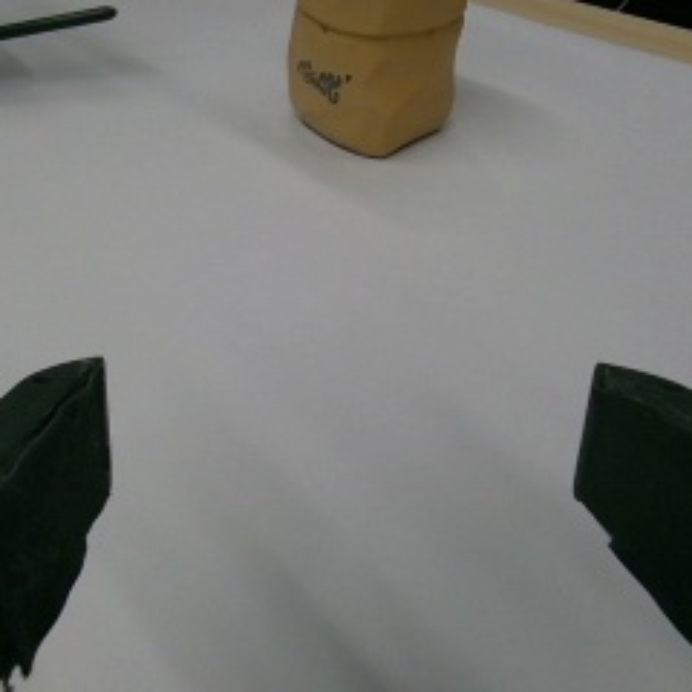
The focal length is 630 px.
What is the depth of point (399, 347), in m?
0.223
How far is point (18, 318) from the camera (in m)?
0.250
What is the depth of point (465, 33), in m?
0.396
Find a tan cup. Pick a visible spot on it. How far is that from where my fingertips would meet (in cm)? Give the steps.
Where the fingertips would meet: pixel (331, 382), depth ≈ 11.2 cm
Tan cup: pixel (373, 47), depth ≈ 26.6 cm
Forward = object depth − fingertip depth = 26.6 − 11.2 = 15.4 cm
Right of the fingertips ≈ 3.0 cm
Down from the fingertips ≈ -13.3 cm
Distance = √(forward² + right² + down²) = √(15.4² + 3.0² + (-13.3)²) = 20.6 cm
